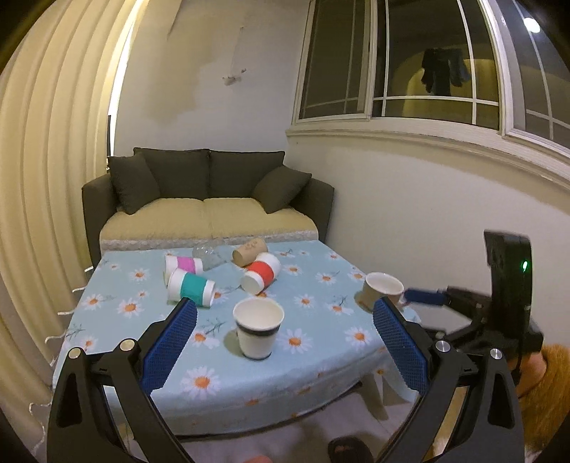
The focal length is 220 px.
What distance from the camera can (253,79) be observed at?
1340 mm

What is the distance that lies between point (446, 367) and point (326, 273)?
0.584 m

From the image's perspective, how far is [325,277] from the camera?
60.9 centimetres

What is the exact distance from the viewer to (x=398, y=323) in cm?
8.4

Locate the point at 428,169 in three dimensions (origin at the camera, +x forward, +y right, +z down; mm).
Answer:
(678, 535, -261)

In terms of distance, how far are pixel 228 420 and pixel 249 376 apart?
134 mm

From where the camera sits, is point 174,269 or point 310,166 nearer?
point 174,269

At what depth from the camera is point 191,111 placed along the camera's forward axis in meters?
1.271

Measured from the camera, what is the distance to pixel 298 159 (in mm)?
1533

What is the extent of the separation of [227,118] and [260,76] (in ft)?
1.418

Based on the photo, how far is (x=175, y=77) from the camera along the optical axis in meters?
1.107

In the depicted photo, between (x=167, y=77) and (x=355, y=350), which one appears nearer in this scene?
(x=355, y=350)

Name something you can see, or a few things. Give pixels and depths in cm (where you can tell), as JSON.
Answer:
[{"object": "black band", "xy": [258, 333]}, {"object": "red-banded cup", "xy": [261, 272], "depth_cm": 49.2}, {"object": "clear glass", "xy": [208, 255]}, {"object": "dark sofa", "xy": [207, 199], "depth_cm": 133.9}, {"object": "pink-banded cup", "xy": [184, 264]}, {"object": "beige mug", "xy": [381, 289]}]

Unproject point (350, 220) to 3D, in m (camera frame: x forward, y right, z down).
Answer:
(1.111, 0.331, -0.094)

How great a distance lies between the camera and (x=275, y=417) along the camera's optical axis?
361mm

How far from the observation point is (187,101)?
1228mm

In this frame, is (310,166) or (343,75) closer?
(343,75)

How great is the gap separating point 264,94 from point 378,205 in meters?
1.223
